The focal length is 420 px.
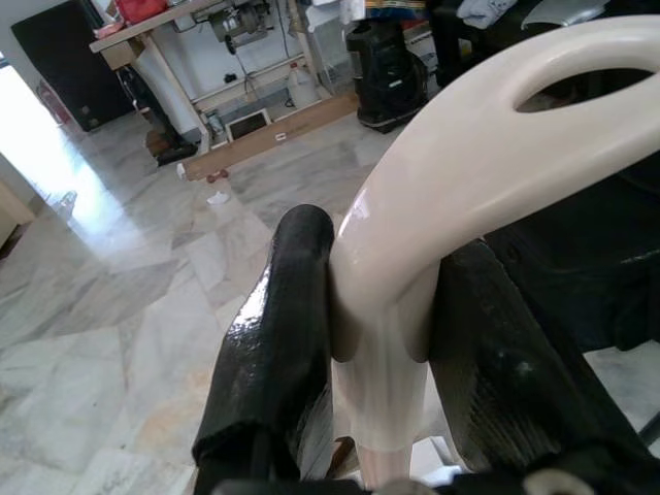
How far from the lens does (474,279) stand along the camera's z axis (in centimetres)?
6.8

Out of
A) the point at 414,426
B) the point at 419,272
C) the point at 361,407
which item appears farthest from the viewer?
the point at 414,426

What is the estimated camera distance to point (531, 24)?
3.121ft

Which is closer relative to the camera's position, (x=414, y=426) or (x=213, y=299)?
(x=414, y=426)

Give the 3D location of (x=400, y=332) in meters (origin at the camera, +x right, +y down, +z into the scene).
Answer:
(0.012, 0.016, 0.073)

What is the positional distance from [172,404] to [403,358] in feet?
3.73

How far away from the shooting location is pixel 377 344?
7.5 cm

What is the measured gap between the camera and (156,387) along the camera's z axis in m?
1.13

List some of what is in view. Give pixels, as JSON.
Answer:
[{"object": "looped dustpan handle", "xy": [454, 186]}]

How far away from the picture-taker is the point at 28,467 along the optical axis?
1.07 metres

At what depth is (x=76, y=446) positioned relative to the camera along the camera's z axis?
106.6 cm

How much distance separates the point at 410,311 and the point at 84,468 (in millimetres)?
1240

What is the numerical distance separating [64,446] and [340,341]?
132.1 centimetres

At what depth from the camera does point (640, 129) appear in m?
0.07

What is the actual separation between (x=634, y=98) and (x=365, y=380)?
0.07m

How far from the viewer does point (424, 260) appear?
61mm

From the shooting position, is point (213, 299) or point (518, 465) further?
point (213, 299)

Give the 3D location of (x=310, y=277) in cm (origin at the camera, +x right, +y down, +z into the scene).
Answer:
(-0.3, 0.6, 6.6)
